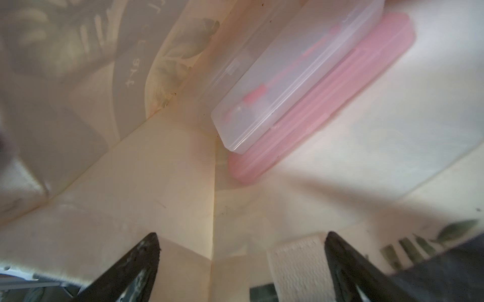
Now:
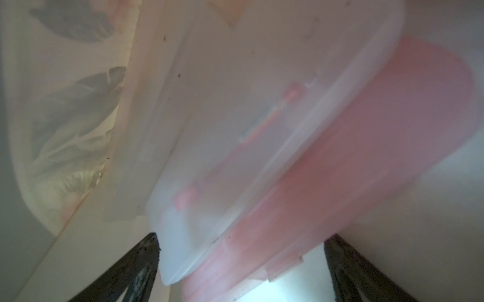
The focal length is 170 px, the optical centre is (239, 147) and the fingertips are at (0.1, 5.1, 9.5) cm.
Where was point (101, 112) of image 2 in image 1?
[197, 49]
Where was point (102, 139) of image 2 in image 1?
[185, 70]
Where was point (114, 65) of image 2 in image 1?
[218, 19]
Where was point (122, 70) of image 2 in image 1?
[218, 26]
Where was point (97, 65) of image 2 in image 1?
[214, 14]
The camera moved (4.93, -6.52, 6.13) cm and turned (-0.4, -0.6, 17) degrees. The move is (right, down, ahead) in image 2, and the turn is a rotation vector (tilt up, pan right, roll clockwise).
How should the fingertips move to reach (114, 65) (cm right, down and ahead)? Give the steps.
In image 1: (218, 19)
Lens distortion: small
With the camera's turn undone = (218, 19) rotated by (0.4, 0.6, -17) degrees = (183, 29)
Shift in x = 183 - 114 = 69 px
Pixels from centre = 183 - 239 = -56 px
Depth = (focal length · move right - pixels from centre · move ahead) / shift = (170 · 4.93 - (-56) · 6.13) / 69 = (838.1 - (-343.28)) / 69 = 1181.38 / 69 = 17.1 cm
Right of the camera ≈ -12.6 cm
Down from the camera ≈ -7.8 cm
From the fingertips = (right, down, depth) - fingertips = (-12.6, -7.8, 17.1) - (0.1, 5.1, 9.5) = (-12.7, -12.9, 7.6) cm
Between the fingers? no
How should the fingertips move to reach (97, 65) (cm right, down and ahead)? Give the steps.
In image 1: (214, 14)
Lens distortion: small
With the camera's turn undone = (214, 14) rotated by (0.4, 0.6, -17) degrees = (178, 25)
Shift in x = 178 - 97 = 81 px
Pixels from centre = 178 - 239 = -61 px
Depth = (focal length · move right - pixels from centre · move ahead) / shift = (170 · 4.93 - (-61) · 6.13) / 81 = (838.1 - (-373.93)) / 81 = 1212.03 / 81 = 15.0 cm
Right of the camera ≈ -12.5 cm
Down from the camera ≈ -6.8 cm
From the fingertips = (right, down, depth) - fingertips = (-12.5, -6.8, 15.0) - (0.1, 5.1, 9.5) = (-12.6, -11.9, 5.5) cm
Between the fingers? no
